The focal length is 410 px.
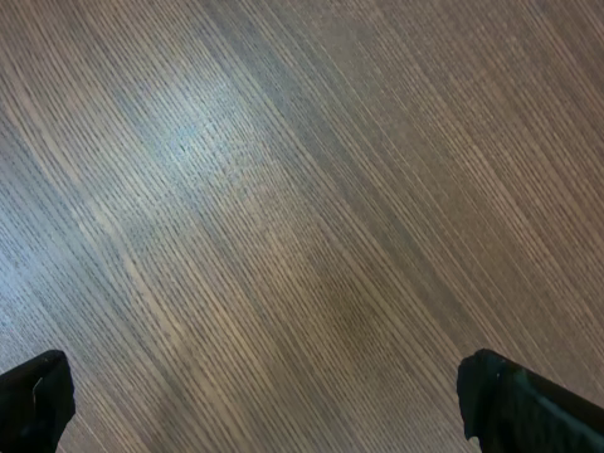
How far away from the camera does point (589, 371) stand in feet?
0.734

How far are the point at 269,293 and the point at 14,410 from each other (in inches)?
5.45

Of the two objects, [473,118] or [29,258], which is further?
[473,118]

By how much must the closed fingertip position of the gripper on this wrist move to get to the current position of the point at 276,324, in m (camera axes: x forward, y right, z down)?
(0.109, -0.005, 0.015)

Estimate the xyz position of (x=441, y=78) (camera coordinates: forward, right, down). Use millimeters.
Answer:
(216, 71, -76)

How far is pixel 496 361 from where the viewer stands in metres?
0.088

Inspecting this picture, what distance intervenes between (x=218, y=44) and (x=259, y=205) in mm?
84

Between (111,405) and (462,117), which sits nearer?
(111,405)

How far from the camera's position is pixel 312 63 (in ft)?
0.683

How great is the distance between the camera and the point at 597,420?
0.065 metres

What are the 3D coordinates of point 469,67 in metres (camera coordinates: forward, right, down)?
(0.218, 0.087, -0.083)

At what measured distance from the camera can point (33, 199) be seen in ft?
0.627

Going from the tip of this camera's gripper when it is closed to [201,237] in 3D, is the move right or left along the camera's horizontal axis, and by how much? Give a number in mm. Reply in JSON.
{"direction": "left", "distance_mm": 42}

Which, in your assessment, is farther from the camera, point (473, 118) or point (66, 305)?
point (473, 118)

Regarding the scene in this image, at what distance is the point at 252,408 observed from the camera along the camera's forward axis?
0.202 meters

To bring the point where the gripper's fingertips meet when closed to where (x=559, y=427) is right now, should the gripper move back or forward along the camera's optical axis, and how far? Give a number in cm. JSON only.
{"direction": "back", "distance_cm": 2.6}

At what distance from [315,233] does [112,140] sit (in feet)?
0.364

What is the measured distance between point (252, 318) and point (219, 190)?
0.066 meters

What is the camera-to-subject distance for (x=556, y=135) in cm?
22.3

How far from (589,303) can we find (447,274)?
0.079 metres

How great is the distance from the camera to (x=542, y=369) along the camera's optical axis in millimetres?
221

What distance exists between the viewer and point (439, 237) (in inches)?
8.46

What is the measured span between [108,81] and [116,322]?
0.393 feet

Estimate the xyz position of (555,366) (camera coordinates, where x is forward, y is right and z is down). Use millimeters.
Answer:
(222, 132, 74)

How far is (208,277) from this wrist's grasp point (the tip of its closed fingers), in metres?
0.113
